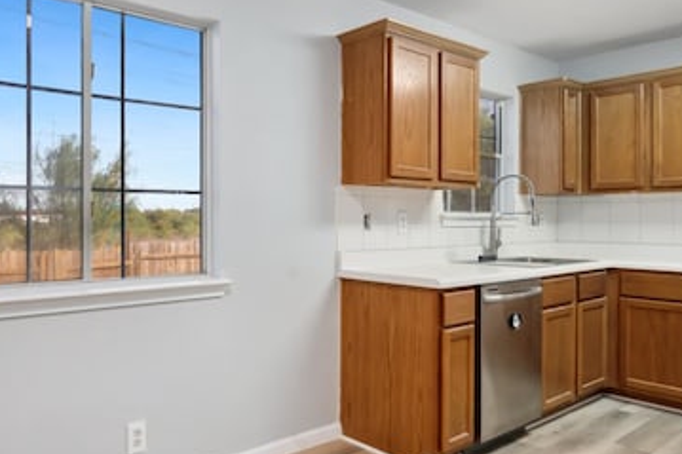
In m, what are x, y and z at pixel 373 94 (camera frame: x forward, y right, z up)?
(3.01, 0.15, 0.67)

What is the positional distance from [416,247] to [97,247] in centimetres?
197

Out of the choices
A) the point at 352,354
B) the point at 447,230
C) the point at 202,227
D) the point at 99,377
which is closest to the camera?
the point at 99,377

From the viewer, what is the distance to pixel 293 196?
2927 millimetres

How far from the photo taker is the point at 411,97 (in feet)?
10.0

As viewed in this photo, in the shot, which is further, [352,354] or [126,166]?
[352,354]

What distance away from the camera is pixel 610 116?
14.4 feet

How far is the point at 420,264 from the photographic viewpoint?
3596 mm

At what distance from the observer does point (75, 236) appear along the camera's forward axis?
2.21 meters

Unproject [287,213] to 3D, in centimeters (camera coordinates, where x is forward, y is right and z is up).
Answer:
(290, -27, 7)

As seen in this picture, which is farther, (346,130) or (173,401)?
(346,130)

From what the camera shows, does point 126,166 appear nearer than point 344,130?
Yes

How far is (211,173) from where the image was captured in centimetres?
262

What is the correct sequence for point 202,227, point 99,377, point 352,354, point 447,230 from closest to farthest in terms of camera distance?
point 99,377, point 202,227, point 352,354, point 447,230

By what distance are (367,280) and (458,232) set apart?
1.14m

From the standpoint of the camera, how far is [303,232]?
2.98 meters

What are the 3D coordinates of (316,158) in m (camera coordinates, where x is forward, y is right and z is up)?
(3.04, -0.14, 0.35)

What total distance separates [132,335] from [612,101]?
3.64 m

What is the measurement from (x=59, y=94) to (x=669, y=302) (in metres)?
3.58

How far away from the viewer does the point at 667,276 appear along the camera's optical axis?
382 centimetres

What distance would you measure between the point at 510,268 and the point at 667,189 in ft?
5.11

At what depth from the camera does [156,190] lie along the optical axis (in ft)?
8.15

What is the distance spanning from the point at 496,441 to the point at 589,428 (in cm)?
68
